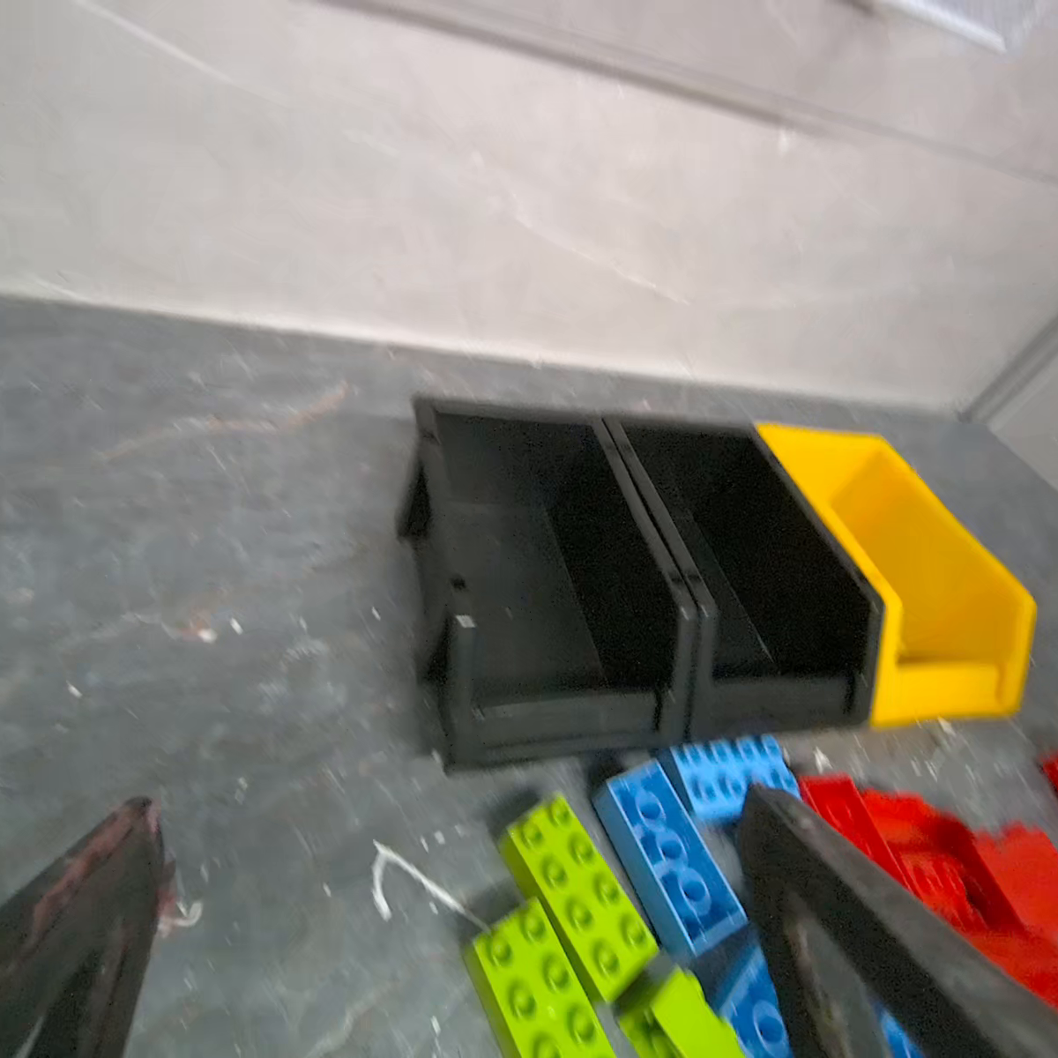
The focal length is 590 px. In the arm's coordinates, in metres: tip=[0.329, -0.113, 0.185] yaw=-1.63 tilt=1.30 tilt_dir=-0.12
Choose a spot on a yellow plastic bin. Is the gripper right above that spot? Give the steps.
Yellow plastic bin: at (960, 611)
Spot straight below the gripper: (338, 1042)
Gap right in the picture ~ 0.368 m
Gap up in the picture ~ 0.200 m
Picture right, in the arm's axes = (cos(yaw), sin(yaw)) = (cos(-1.63), sin(-1.63)) = (-0.059, -0.998)
Picture up, in the arm's axes = (-sin(yaw), cos(yaw)) = (0.998, -0.059)
Move = gap right * picture right + gap up * picture up = 0.368 * (-0.059, -0.998) + 0.200 * (0.998, -0.059) = (0.178, -0.379) m
Goal = tip + move = (0.329, -0.113) + (0.178, -0.379) = (0.507, -0.492) m
Distance to move = sqrt(0.178**2 + (-0.379)**2) = 0.419 m
Lined up (within 0.02 m)? 0.419 >= 0.02, so no
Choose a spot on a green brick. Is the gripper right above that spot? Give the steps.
Green brick: at (555, 861)
Spot straight below the gripper: (338, 1042)
Gap right in the picture ~ 0.081 m
Gap up in the picture ~ 0.053 m
Picture right, in the arm's axes = (cos(yaw), sin(yaw)) = (cos(-1.63), sin(-1.63)) = (-0.059, -0.998)
Picture up, in the arm's axes = (-sin(yaw), cos(yaw)) = (0.998, -0.059)
Move = gap right * picture right + gap up * picture up = 0.081 * (-0.059, -0.998) + 0.053 * (0.998, -0.059) = (0.048, -0.084) m
Goal = tip + move = (0.329, -0.113) + (0.048, -0.084) = (0.377, -0.197) m
Distance to move = sqrt(0.048**2 + (-0.084)**2) = 0.097 m
Lined up (within 0.02 m)? 0.097 >= 0.02, so no
